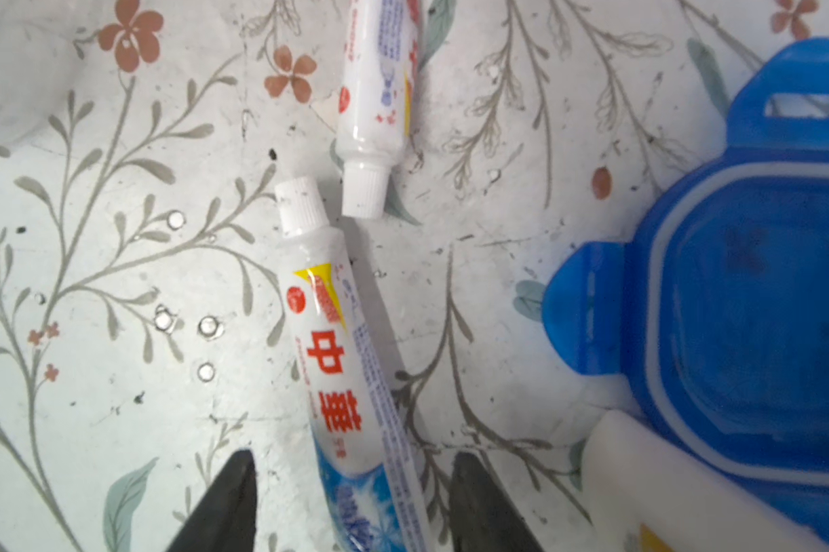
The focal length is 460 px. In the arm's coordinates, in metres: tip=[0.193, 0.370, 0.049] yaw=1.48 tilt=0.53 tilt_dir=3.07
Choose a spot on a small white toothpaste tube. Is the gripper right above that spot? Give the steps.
Small white toothpaste tube: pixel (342, 373)
Where the gripper would land: (356, 448)
Gap right in the image ~ -0.004 m
Gap up in the image ~ 0.017 m
Image right, in the arm's axes = (cos(yaw), sin(yaw)) = (cos(1.48), sin(1.48)) = (0.091, 0.996)
Image up, in the arm's axes = (-sin(yaw), cos(yaw)) = (-0.996, 0.091)
Move = gap right * image right + gap up * image up = -0.004 * (0.091, 0.996) + 0.017 * (-0.996, 0.091) = (-0.017, -0.002) m
Target = tip + move = (0.193, 0.370) + (-0.017, -0.002) = (0.176, 0.368) m
Distance to move = sqrt((-0.017)**2 + (-0.002)**2) = 0.017 m
Lined up (within 0.02 m)? 0.017 < 0.02, so yes
